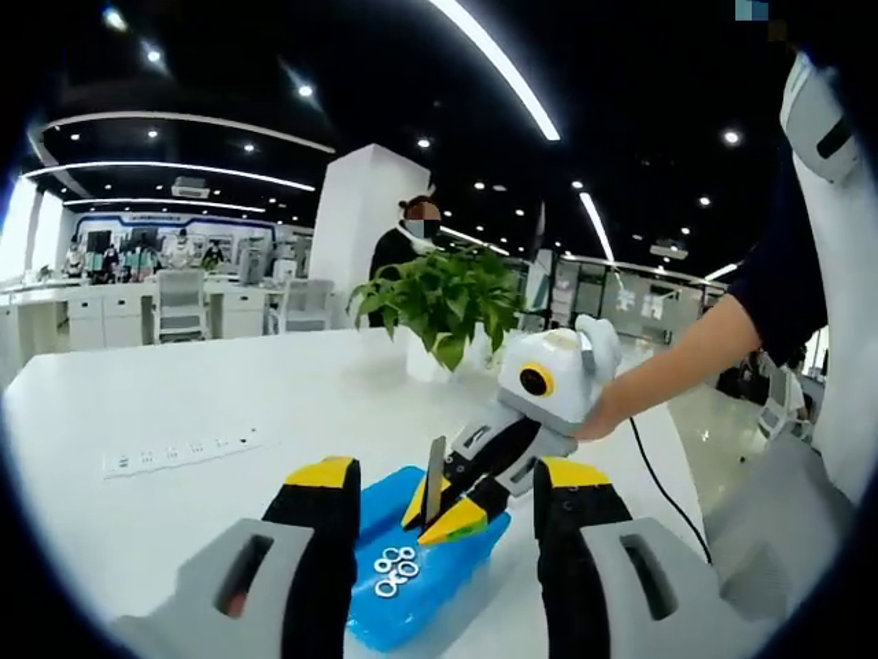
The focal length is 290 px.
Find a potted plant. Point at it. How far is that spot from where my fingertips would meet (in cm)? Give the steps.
Where the fingertips would meet: at (453, 465), depth: about 11.6 cm
Potted plant: at (439, 302), depth: about 58.4 cm
Ahead = object depth - fingertip depth = 58.4 - 11.6 = 46.8 cm
Right of the fingertips: about -1.4 cm
Down from the fingertips: about -11.4 cm
Total distance = sqrt(ahead^2 + right^2 + down^2) = sqrt(46.8^2 + (-1.4)^2 + (-11.4)^2) = 48.2 cm
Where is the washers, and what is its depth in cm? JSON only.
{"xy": [397, 567], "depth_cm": 18.6}
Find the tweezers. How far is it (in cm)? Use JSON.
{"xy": [435, 481], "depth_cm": 16.9}
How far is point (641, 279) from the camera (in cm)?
463.1
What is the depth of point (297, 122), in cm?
257.8
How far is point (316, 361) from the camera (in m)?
0.705
